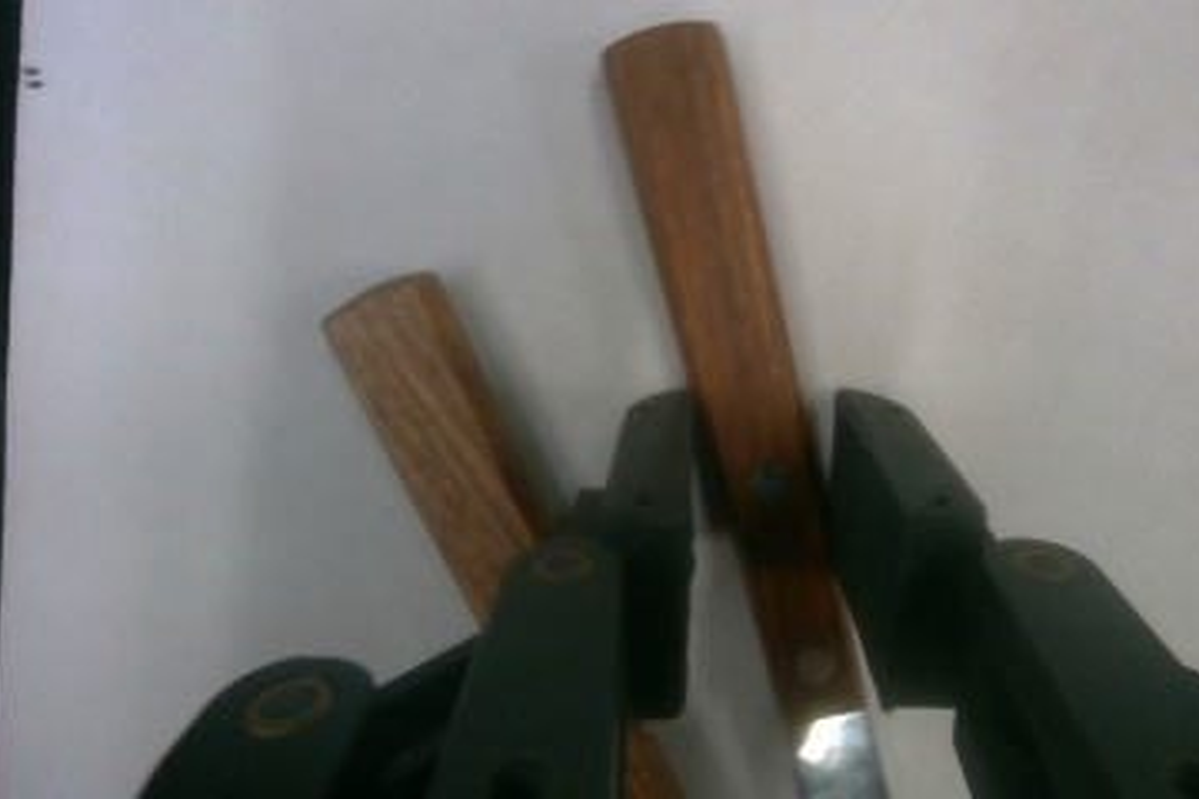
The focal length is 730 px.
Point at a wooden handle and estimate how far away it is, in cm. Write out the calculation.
Pixel: (667, 64)
Edges: (694, 386), (791, 362)
Size in the image = √((791 - 694)² + (386 - 362)²) = 100 px
Real size ≈ 1.2 cm
Depth = focal length · real size / size in the image = 730 · 1.2 / 100 = 8.8 cm
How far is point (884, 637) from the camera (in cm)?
7.3
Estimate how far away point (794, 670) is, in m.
0.092
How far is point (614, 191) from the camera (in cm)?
10.4
